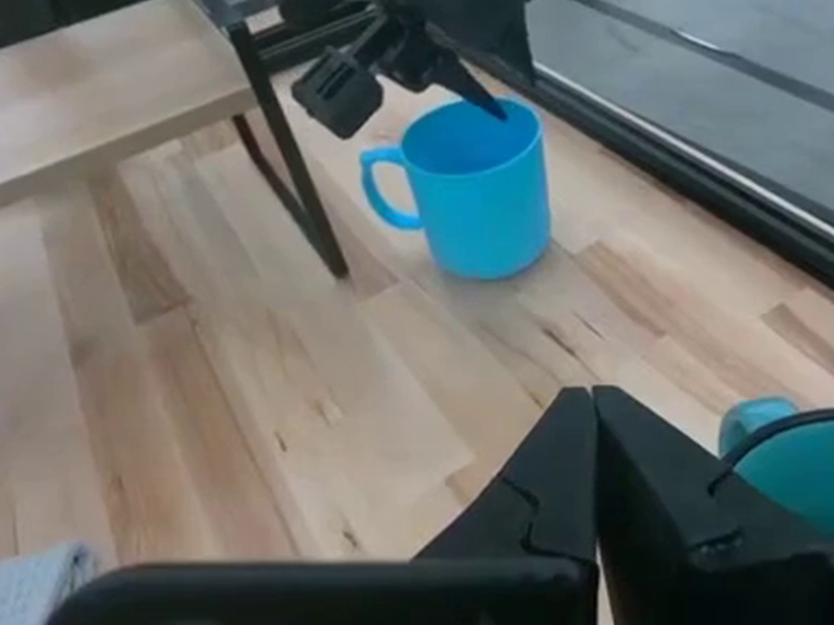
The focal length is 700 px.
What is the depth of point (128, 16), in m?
0.478
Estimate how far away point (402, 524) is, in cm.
34.1
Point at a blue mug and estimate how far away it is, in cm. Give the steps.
Position in the image: (467, 156)
Edge pixels: (446, 105), (464, 275)
Span in the image = sqrt((464 - 446)^2 + (275 - 105)^2) = 171 px
True span ≈ 10.8 cm
Distance = focal length * true span / span in the image = 700 * 10.8 / 171 = 44.2 cm
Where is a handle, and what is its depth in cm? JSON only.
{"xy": [407, 221], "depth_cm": 46.4}
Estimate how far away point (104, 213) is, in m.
0.579
